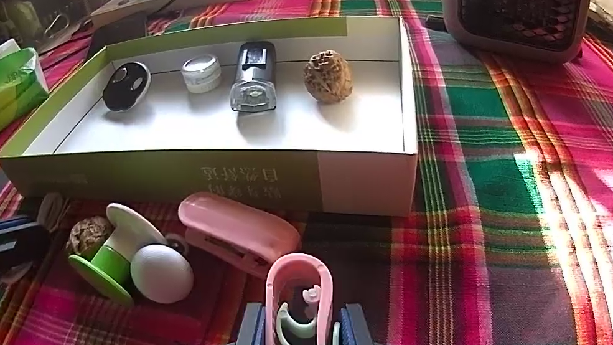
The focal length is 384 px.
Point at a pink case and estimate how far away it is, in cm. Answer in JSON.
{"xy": [239, 230], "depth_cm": 14.1}
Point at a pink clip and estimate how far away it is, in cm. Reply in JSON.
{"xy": [298, 300], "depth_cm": 12.5}
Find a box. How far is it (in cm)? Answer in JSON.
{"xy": [364, 181], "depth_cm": 15.0}
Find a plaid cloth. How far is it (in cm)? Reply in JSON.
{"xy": [551, 188], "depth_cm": 16.1}
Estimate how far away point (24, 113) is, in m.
0.30
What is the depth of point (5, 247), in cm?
14.0
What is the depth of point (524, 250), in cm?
14.2
